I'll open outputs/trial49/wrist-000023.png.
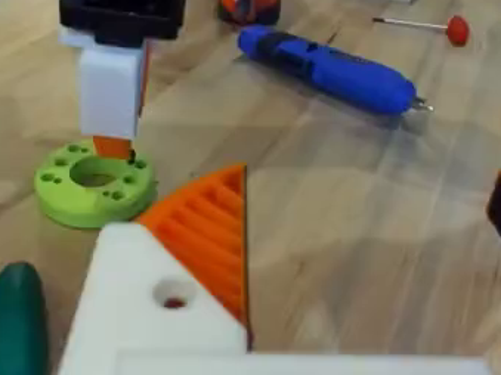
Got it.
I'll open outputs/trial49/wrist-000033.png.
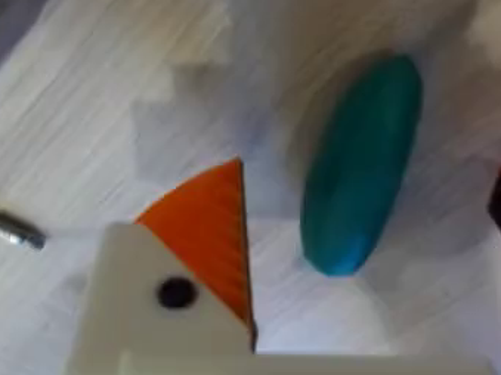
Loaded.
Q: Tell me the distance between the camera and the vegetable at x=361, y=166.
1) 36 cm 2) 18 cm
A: 2
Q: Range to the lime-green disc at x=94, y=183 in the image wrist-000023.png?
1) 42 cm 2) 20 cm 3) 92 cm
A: 1
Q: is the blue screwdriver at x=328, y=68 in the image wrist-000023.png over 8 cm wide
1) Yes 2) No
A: 2
